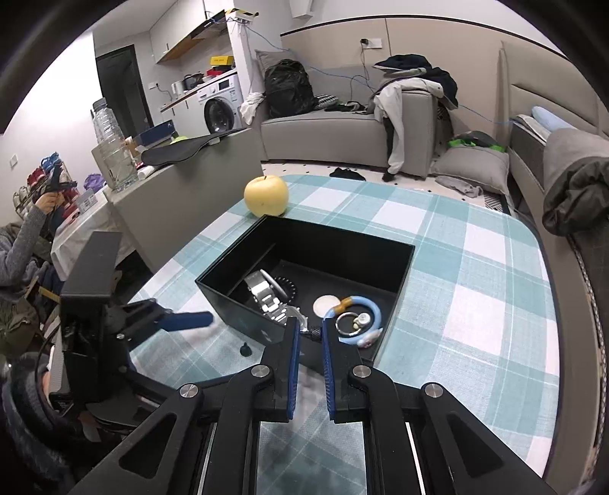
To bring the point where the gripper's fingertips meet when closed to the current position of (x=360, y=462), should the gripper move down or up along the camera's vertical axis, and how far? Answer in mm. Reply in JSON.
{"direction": "down", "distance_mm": 120}

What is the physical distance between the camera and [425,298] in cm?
23.9

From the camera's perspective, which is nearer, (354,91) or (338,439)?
(338,439)

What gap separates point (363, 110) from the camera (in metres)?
1.249

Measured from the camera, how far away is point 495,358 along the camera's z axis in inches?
6.62

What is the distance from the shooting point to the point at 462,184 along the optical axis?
3.401 ft

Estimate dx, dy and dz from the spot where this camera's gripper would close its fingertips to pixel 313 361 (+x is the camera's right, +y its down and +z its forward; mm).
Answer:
(1, 42, 50)

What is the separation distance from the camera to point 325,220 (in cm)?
37.4

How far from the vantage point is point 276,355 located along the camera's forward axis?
91 millimetres

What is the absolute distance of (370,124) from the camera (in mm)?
1075

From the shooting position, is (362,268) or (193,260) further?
(193,260)

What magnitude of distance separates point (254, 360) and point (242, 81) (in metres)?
2.114

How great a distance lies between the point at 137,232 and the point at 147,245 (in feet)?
0.115

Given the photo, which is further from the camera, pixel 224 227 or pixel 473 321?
pixel 224 227

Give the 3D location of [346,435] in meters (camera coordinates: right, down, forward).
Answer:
(0.029, 0.140, 0.153)

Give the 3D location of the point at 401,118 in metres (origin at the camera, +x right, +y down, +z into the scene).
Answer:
(0.455, -0.731, 0.954)

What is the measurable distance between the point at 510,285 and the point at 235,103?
2.209 meters

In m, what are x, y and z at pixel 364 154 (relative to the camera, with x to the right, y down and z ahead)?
(0.311, -0.639, 1.238)

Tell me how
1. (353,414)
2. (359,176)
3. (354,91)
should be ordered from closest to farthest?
(353,414) → (359,176) → (354,91)

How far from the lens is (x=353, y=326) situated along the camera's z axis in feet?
0.736

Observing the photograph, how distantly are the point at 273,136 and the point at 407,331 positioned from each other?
5.391ft

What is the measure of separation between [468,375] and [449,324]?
60 millimetres

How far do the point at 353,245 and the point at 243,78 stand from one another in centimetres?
203.4

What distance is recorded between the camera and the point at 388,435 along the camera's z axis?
1.85 inches

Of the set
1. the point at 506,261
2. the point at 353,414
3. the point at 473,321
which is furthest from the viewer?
the point at 506,261

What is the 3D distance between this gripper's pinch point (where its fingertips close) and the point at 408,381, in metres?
0.120

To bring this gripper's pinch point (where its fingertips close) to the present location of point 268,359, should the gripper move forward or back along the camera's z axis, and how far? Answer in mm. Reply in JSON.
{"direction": "back", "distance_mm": 40}
